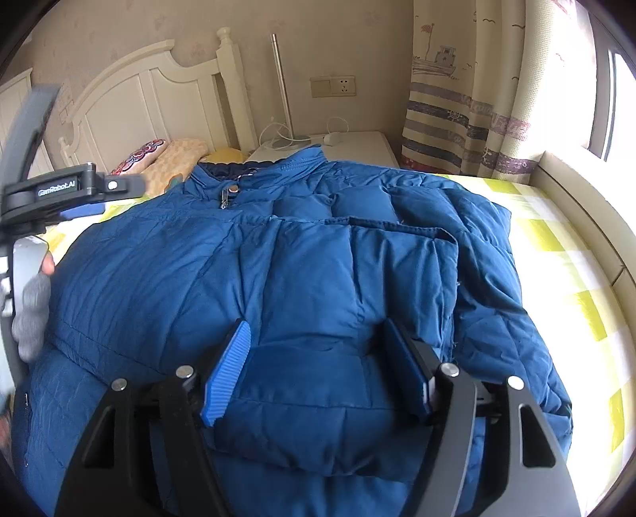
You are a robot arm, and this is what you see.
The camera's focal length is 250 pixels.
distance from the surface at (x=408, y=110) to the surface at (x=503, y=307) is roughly 74.1 centimetres
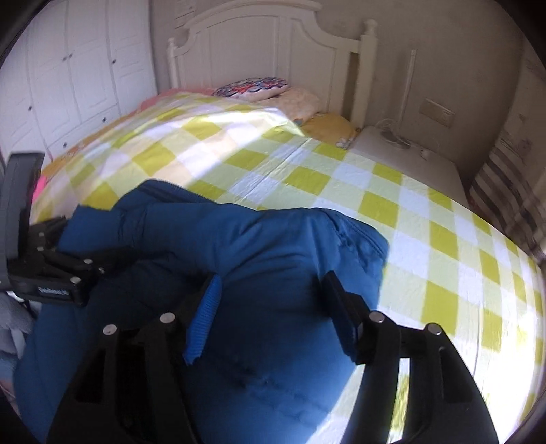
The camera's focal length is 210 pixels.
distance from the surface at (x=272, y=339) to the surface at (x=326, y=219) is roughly 9.4 centimetres
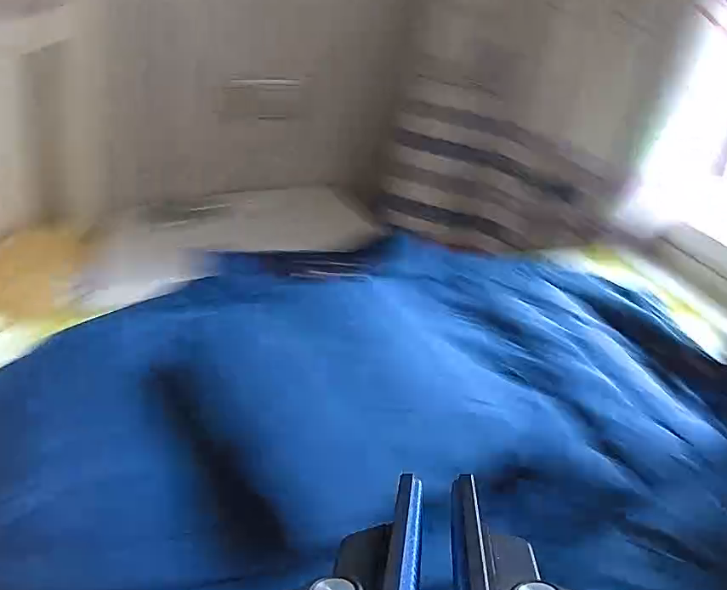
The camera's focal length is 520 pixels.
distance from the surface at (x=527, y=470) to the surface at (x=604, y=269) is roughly 40.4 centimetres
